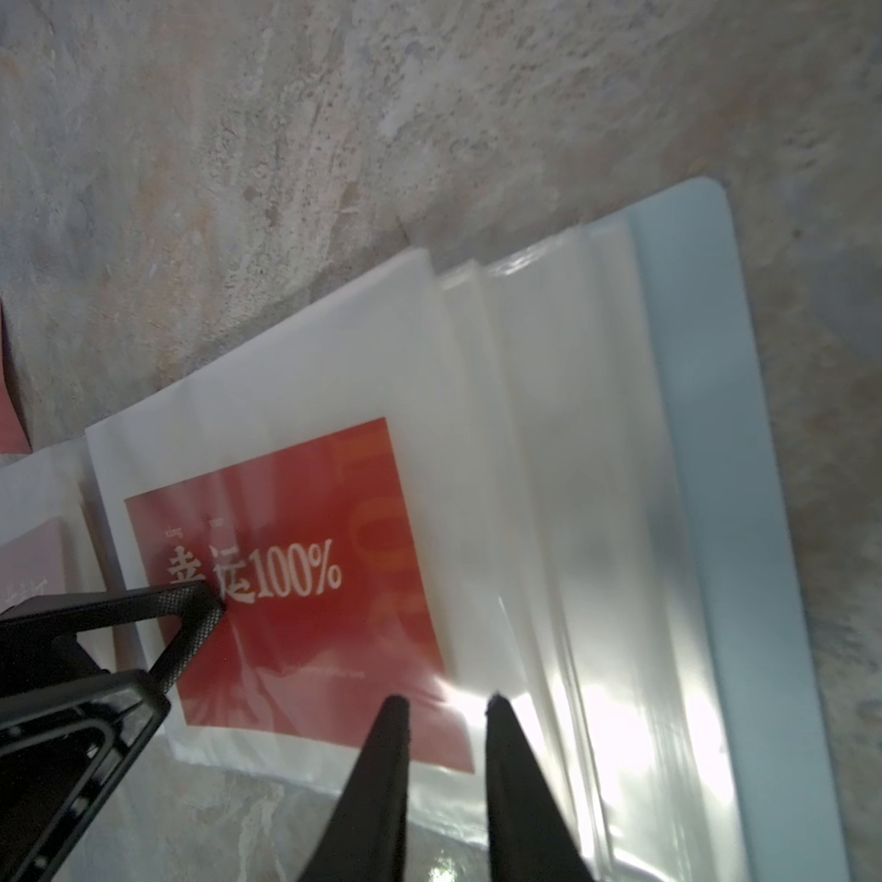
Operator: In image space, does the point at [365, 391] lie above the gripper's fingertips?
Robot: Yes.
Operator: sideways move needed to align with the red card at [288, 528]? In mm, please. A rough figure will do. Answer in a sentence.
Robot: I'd say 58 mm left.
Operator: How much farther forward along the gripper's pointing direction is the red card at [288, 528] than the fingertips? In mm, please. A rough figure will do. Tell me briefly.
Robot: 74 mm from the fingertips.
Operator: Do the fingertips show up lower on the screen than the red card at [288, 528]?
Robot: Yes.
